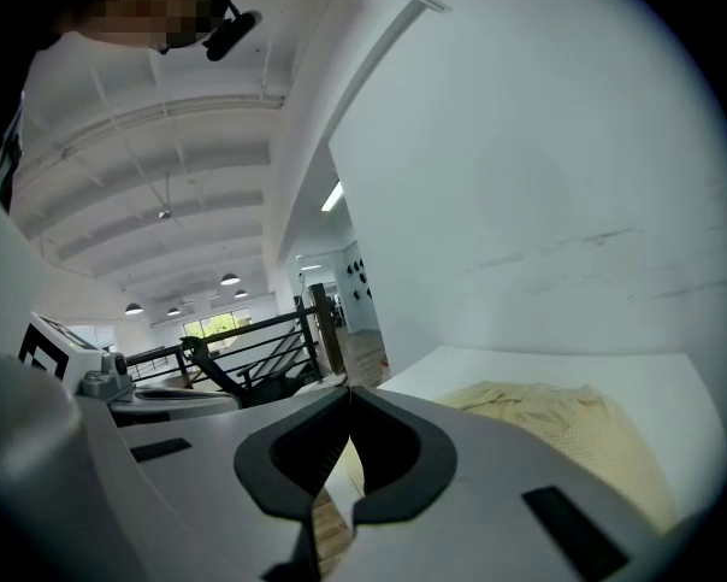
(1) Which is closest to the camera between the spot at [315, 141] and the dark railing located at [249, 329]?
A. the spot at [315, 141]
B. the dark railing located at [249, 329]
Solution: A
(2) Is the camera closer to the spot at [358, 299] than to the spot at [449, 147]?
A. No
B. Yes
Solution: A
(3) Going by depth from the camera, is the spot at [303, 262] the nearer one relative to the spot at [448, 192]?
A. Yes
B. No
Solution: B
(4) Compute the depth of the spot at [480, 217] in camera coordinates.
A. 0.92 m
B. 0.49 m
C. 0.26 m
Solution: B
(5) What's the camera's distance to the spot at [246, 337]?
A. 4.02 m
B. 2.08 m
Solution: B
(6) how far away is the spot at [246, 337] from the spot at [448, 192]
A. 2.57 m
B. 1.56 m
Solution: A
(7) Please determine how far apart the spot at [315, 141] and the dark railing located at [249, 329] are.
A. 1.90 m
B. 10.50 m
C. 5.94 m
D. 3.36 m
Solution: A
